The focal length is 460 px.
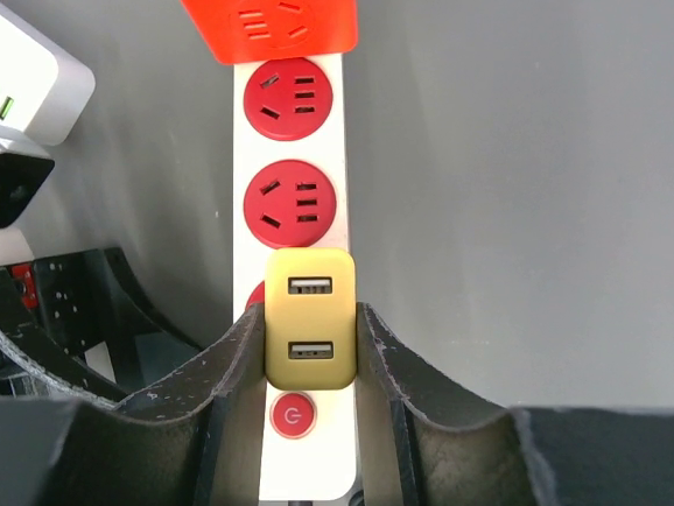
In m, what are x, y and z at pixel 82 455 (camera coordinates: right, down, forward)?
(-0.020, 0.016, 0.035)

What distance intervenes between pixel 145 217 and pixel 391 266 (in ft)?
0.459

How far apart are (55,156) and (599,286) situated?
1.004ft

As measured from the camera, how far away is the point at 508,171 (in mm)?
235

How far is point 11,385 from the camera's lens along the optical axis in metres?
0.162

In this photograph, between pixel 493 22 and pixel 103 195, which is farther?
pixel 103 195

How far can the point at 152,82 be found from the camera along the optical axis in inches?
9.59

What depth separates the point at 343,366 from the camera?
0.126m

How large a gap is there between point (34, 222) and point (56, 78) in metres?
0.089

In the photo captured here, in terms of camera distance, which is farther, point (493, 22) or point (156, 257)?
point (156, 257)

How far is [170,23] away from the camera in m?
0.239

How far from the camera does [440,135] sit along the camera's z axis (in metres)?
0.235

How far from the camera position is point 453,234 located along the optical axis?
241 mm

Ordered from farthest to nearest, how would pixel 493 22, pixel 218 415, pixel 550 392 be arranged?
pixel 550 392, pixel 493 22, pixel 218 415

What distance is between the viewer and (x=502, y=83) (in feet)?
0.752

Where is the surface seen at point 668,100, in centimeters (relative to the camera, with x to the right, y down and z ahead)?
(16.2, -7.4, 22.4)

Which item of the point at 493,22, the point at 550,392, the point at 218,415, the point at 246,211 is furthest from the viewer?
the point at 550,392

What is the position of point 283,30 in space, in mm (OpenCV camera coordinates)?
(-18, -75, 153)

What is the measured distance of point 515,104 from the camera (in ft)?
0.755

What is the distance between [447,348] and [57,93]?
24.1 centimetres

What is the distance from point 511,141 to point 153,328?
0.207 m

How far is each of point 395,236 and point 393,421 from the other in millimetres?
181
